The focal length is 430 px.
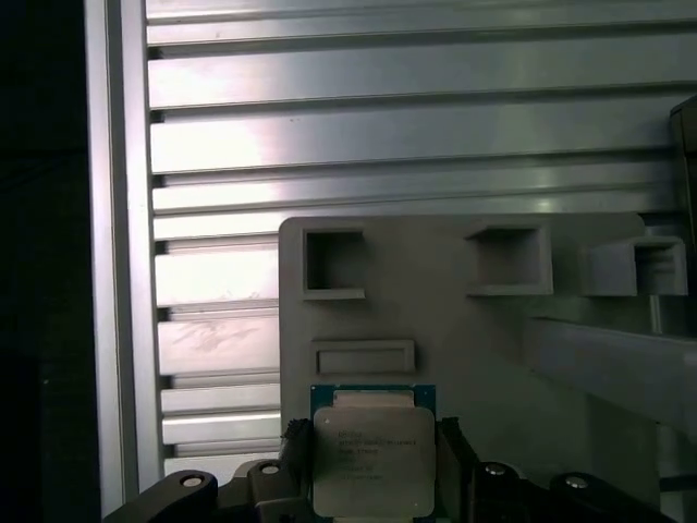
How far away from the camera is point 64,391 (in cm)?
106.3

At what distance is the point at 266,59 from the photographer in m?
0.262

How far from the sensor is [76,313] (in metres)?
1.066

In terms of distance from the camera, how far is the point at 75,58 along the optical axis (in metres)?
1.073

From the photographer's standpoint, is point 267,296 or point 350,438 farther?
point 267,296

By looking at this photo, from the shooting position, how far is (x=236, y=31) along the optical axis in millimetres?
263

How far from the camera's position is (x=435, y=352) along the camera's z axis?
249 mm

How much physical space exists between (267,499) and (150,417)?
0.609 feet

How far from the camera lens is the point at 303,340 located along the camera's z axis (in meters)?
0.248

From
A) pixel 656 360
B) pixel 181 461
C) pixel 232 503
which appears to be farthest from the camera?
pixel 181 461

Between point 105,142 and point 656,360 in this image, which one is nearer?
point 656,360

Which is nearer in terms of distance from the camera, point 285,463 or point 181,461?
point 285,463

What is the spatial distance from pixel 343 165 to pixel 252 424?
0.534 feet

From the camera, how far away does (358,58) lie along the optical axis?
26.2 centimetres

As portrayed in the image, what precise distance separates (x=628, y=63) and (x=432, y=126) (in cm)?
12.9

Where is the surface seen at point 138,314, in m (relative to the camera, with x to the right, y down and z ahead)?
(-0.123, 0.028, 0.254)

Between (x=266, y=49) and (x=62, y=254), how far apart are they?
3.429 feet

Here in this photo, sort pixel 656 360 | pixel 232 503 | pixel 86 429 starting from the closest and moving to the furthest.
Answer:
pixel 232 503 → pixel 656 360 → pixel 86 429

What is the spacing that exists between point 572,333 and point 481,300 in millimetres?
58

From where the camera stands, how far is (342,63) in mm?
262

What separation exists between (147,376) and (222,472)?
71mm

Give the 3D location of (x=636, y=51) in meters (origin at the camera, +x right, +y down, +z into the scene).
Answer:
(0.179, -0.134, 0.264)

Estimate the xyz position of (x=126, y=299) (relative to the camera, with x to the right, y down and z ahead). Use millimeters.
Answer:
(-130, 19, 254)
